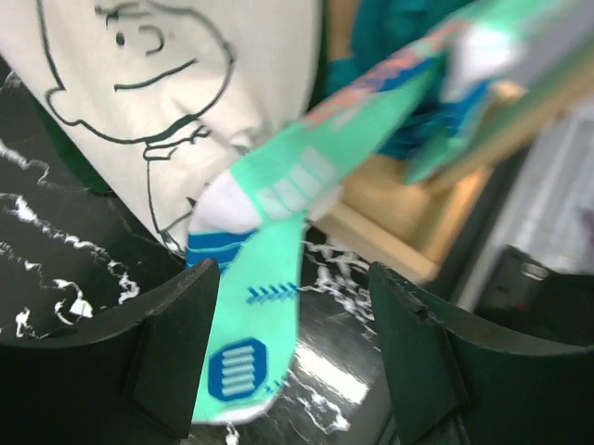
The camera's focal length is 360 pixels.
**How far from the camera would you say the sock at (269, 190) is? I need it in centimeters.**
22.5

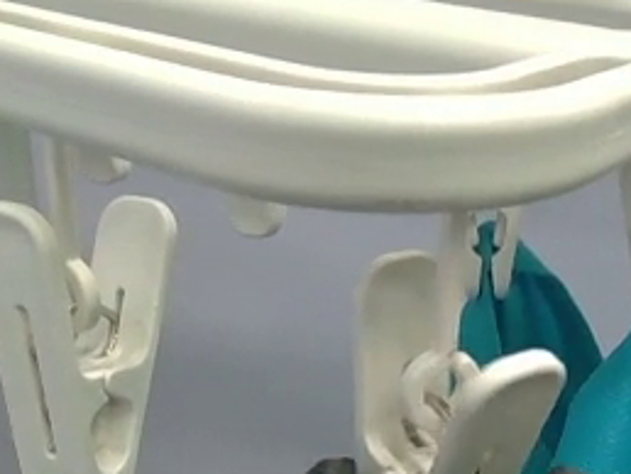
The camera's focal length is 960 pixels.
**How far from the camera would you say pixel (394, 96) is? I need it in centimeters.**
11.4

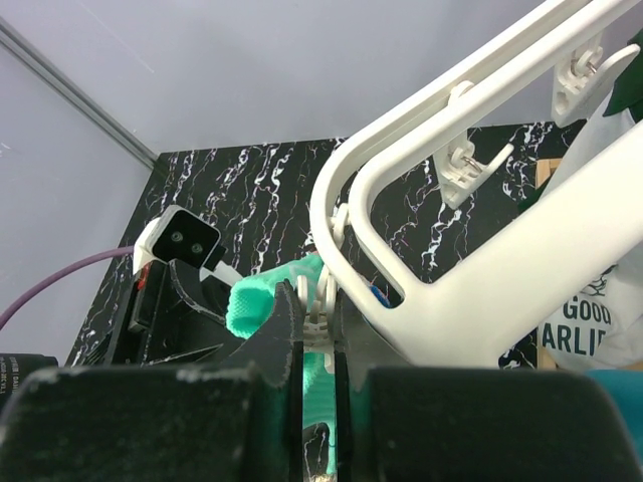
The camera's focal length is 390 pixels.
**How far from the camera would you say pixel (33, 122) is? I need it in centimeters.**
77.4

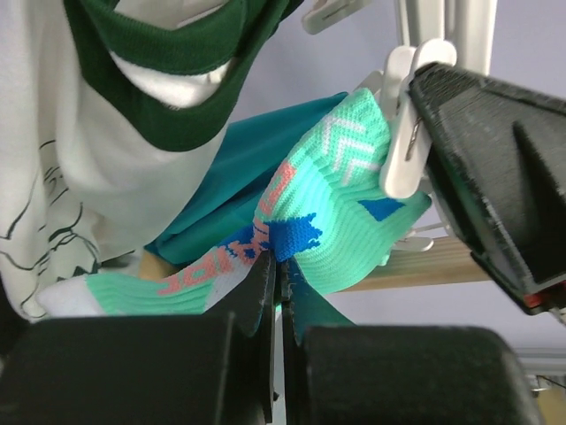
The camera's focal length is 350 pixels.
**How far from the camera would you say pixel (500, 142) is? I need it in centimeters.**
10.8

